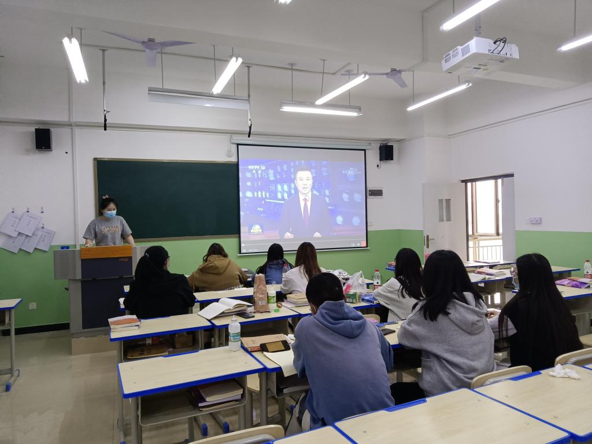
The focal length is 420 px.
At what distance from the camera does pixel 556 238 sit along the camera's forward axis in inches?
239

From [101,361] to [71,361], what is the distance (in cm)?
35

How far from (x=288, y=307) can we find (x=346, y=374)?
1844 millimetres

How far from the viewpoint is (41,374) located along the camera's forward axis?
4.30m

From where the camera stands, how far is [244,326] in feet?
11.7

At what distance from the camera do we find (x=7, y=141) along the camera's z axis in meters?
5.75

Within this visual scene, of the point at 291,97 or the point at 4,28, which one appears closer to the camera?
the point at 4,28

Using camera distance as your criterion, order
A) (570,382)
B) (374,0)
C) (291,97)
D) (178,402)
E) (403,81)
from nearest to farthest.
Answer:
1. (570,382)
2. (178,402)
3. (374,0)
4. (403,81)
5. (291,97)

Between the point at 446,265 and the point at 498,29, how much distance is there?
4.13 metres

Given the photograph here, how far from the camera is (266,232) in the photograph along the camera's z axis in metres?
7.22

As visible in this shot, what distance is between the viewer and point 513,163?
669 centimetres

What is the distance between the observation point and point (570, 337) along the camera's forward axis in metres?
2.39

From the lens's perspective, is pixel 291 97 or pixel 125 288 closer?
pixel 125 288

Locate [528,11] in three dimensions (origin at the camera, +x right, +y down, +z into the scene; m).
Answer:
(2.62, -2.38, 4.72)

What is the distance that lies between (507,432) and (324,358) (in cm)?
77

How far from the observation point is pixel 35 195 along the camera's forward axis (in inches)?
231

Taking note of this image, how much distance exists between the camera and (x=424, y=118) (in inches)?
304

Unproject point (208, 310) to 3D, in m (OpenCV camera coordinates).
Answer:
(-0.71, 0.72, 3.37)

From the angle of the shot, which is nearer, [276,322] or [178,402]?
[178,402]

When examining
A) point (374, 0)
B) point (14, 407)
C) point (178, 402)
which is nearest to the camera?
point (178, 402)

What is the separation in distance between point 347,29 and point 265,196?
3370 mm

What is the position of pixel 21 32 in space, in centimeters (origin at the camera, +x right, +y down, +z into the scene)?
(-310, -213, 471)

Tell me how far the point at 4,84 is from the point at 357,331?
599 cm
